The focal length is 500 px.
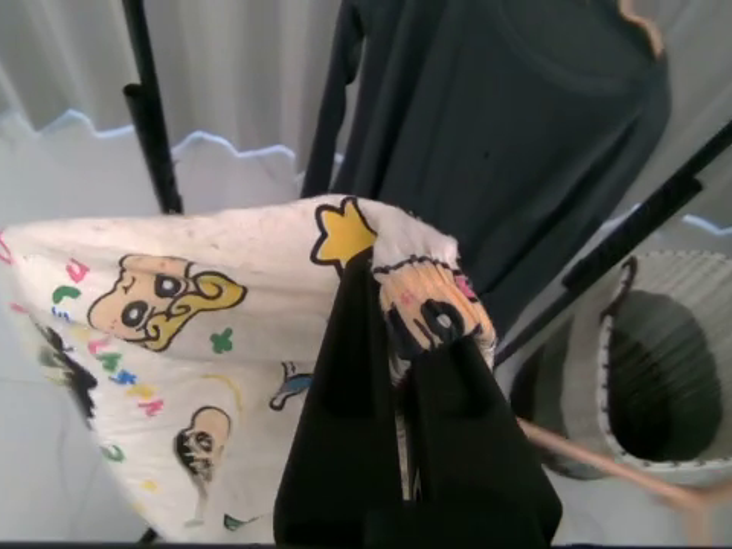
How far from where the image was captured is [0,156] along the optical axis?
4.384ft

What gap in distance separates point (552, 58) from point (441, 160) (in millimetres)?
197

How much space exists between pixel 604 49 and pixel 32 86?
146.7 centimetres

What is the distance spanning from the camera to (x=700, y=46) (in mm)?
1208

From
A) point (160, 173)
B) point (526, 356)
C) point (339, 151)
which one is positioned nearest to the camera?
point (160, 173)

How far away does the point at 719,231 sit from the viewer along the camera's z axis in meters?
1.738

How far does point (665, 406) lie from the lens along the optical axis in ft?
3.835

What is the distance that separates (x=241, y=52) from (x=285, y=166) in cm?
36.8

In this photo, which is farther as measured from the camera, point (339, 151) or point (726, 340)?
point (726, 340)

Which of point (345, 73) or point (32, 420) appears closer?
point (345, 73)

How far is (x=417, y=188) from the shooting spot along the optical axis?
691mm

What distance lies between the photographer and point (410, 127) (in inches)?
25.31

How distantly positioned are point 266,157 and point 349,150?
82.4 cm

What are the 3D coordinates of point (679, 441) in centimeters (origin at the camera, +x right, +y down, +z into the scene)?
(65.3, 34.9, 104.9)

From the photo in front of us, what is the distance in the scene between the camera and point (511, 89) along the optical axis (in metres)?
0.489

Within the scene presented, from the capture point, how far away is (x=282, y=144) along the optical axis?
152.5 centimetres

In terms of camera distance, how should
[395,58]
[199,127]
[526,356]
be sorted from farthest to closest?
[199,127]
[526,356]
[395,58]

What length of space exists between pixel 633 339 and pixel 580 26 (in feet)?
3.390

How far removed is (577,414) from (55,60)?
4.961 feet

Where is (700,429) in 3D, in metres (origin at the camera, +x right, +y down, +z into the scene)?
(0.669, 0.310, 1.007)

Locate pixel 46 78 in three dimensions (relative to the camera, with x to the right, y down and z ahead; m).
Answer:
(-0.885, -0.544, 1.314)

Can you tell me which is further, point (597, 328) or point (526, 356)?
point (526, 356)

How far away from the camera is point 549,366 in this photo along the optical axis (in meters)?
1.069
